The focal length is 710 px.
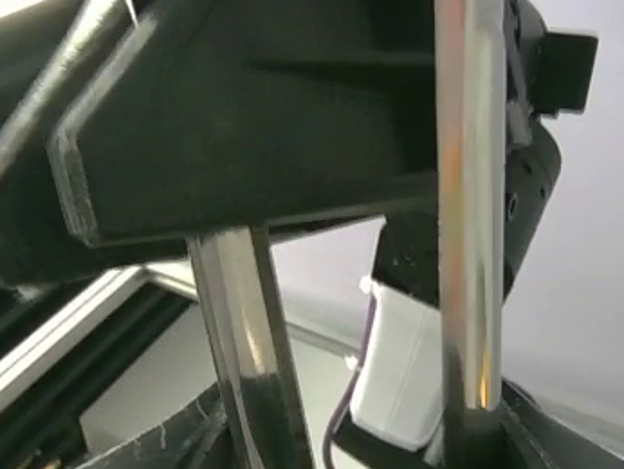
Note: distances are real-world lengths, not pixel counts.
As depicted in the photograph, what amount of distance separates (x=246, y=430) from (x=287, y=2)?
66 millimetres

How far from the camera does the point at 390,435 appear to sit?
428 millimetres

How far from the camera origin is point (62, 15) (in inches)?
85.84

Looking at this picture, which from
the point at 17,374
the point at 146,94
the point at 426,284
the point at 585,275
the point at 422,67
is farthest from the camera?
the point at 17,374

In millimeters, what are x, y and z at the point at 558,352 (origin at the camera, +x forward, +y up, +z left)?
(757, -130, -272)

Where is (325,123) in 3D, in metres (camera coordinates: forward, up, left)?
(0.116, 0.018, -0.002)

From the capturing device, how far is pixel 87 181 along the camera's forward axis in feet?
0.26

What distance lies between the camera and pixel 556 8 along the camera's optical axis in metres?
0.57

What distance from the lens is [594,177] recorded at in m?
0.63

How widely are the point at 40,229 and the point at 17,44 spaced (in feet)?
7.16

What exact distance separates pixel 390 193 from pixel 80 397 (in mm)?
2937

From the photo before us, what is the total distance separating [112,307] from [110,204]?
0.91 metres

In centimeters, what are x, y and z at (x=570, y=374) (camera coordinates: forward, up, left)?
(76.7, -15.6, -29.0)

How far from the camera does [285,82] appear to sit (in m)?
0.11

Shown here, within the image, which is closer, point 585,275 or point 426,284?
point 426,284

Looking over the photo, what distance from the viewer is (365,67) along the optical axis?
12.3 centimetres

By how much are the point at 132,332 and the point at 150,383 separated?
223mm

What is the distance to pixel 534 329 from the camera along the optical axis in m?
0.76

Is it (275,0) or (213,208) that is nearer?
(213,208)

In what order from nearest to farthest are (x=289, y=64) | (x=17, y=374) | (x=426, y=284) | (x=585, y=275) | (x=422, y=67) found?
(x=289, y=64)
(x=422, y=67)
(x=426, y=284)
(x=585, y=275)
(x=17, y=374)

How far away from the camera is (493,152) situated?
0.09m

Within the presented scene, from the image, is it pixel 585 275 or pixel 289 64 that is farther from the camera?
pixel 585 275

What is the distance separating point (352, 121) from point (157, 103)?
0.138 feet
